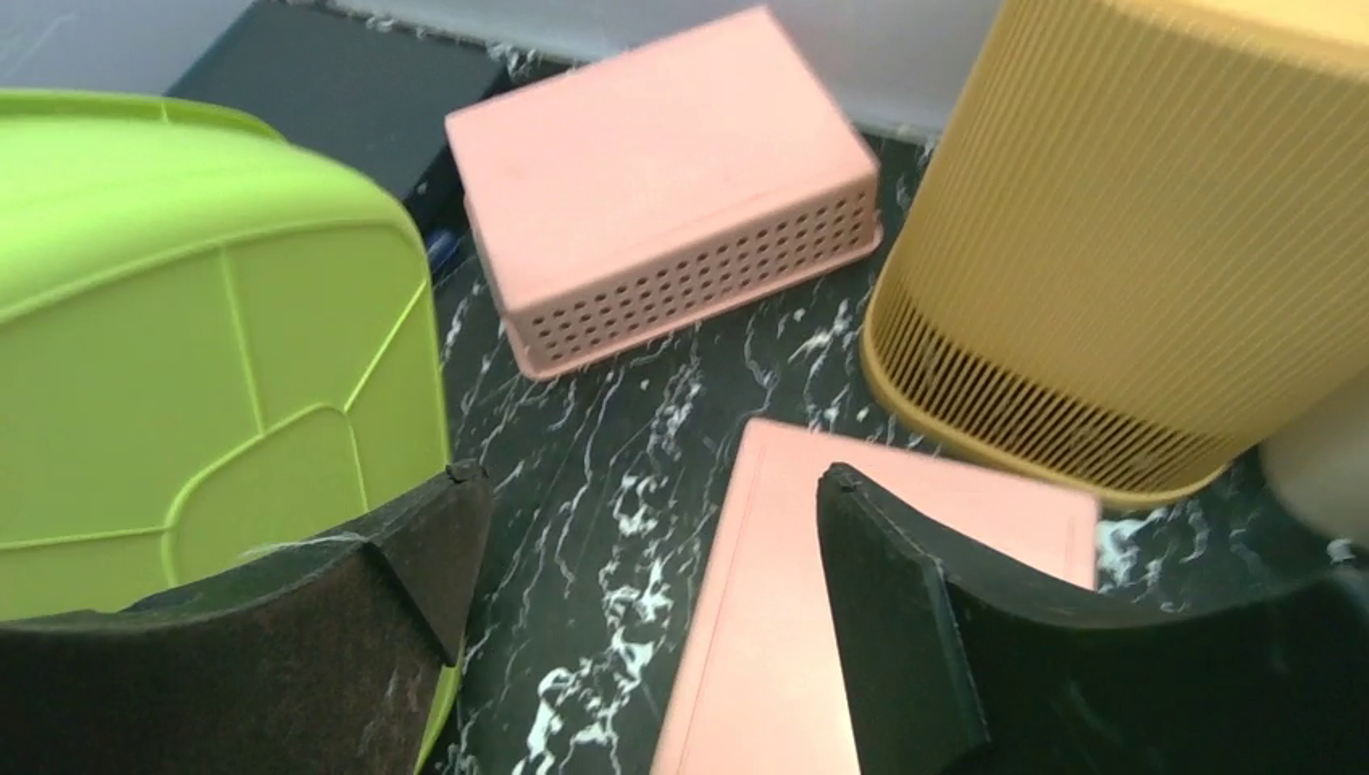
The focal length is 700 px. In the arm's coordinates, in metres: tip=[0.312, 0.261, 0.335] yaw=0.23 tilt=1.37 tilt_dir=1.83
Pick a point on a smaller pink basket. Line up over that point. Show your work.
Smaller pink basket: pixel (672, 168)
Spot straight below the gripper: (717, 645)
Gap right in the picture: about -0.021 m
Gap up in the picture: about 0.313 m
Picture right, in the arm's axes = (cos(yaw), sin(yaw)) = (cos(0.23), sin(0.23)) = (0.974, 0.228)
Picture up, in the arm's axes = (-sin(yaw), cos(yaw)) = (-0.228, 0.974)
Move = gap right * picture right + gap up * picture up = -0.021 * (0.974, 0.228) + 0.313 * (-0.228, 0.974) = (-0.092, 0.300) m
Goal = tip + move = (0.312, 0.261) + (-0.092, 0.300) = (0.220, 0.561) m
Length of the move = sqrt((-0.092)^2 + 0.300^2) = 0.314 m
Lined up to begin with (within 0.02 m)? 0.314 >= 0.02, so no
